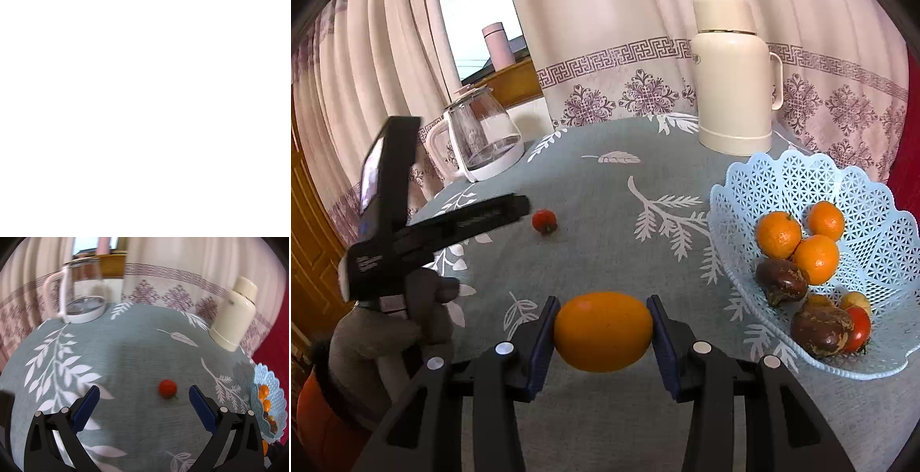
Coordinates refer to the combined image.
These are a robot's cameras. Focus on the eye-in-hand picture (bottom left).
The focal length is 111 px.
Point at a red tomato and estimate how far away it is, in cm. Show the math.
Location: (167, 388)
Edges: (157, 389), (177, 389)
Size in the image = 177 − 157 = 20 px
Physical size ≈ 2.8 cm
Depth = focal length × physical size / size in the image = 111 × 2.8 / 20 = 15.5 cm
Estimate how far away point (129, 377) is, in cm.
17.1
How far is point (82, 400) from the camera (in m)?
0.077
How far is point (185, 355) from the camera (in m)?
0.225
